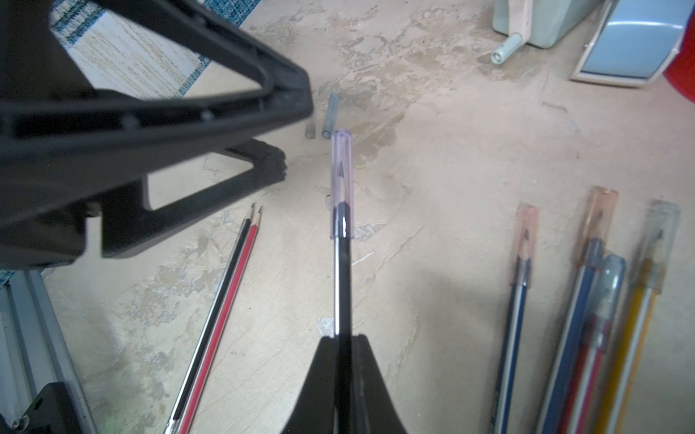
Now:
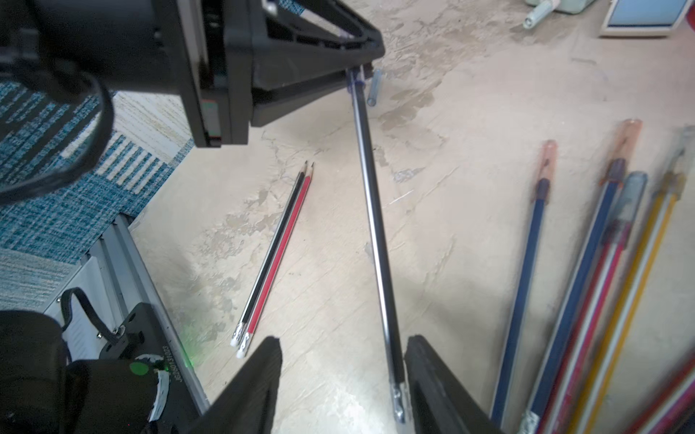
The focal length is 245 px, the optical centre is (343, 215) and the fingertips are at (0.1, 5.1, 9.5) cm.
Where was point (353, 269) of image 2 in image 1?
[305, 352]
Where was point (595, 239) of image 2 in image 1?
[573, 337]
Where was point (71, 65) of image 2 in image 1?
out of view
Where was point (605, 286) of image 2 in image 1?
[586, 401]
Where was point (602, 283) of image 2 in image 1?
[583, 397]
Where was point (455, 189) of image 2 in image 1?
[419, 255]
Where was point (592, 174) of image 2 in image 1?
[566, 249]
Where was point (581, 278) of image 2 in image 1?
[559, 386]
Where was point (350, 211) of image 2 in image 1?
[302, 274]
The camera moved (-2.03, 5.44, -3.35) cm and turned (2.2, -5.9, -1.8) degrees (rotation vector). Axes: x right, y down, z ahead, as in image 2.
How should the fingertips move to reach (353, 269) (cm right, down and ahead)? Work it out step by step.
In image 1: (305, 352)
Lens distortion: small
With the camera's turn undone = (305, 352) rotated by (-2.2, 5.9, 1.8) degrees = (325, 362)
Parallax in y = 362 - 269 = 93 px
Pixels from centre = 362 - 215 = 147 px
Depth = (focal length · move down - pixels from centre · move ahead) / parallax = (245 · 5.44 - 147 · (-3.35)) / 93 = (1332.8 - (-492.45)) / 93 = 1825.25 / 93 = 19.6 cm
Right of the camera ≈ 0.9 cm
Down from the camera ≈ 4.0 cm
Offset = (right, down, depth) - fingertips = (0.9, 4.0, 19.6) - (0.1, 5.1, 9.5) = (0.8, -1.1, 10.1) cm
Is that point where the fingertips would close? no
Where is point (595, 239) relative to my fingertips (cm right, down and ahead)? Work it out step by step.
In image 1: (573, 337)
Lens distortion: small
With the camera's turn undone = (573, 337) rotated by (-2.2, 5.9, 1.8) degrees = (627, 372)
Parallax in y = 372 - 239 = 133 px
Pixels from centre = 372 - 215 = 157 px
Depth = (focal length · move down - pixels from centre · move ahead) / parallax = (245 · 5.44 - 157 · (-3.35)) / 133 = (1332.8 - (-525.95)) / 133 = 1858.75 / 133 = 14.0 cm
Right of the camera = (x - centre x) · depth / focal length = (595 - 343) · 14.0 / 245 = 14.4 cm
Down from the camera = (y - centre y) · depth / focal length = (239 - 215) · 14.0 / 245 = 1.4 cm
Offset = (right, down, depth) - fingertips = (14.4, 1.4, 14.0) - (0.1, 5.1, 9.5) = (14.3, -3.7, 4.5) cm
Is that point where the fingertips would close? no
